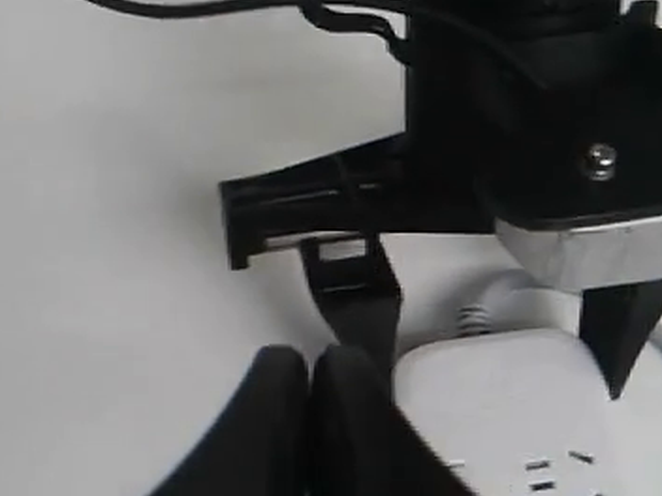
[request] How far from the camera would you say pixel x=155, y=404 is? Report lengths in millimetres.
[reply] 320 mm
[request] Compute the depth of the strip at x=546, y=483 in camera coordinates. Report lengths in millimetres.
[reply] 289 mm
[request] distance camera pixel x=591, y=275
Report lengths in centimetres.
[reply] 19.4 cm
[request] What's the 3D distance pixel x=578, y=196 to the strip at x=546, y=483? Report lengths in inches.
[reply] 5.3 in
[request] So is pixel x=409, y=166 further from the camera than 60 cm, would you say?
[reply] No
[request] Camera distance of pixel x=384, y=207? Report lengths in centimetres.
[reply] 25.6 cm
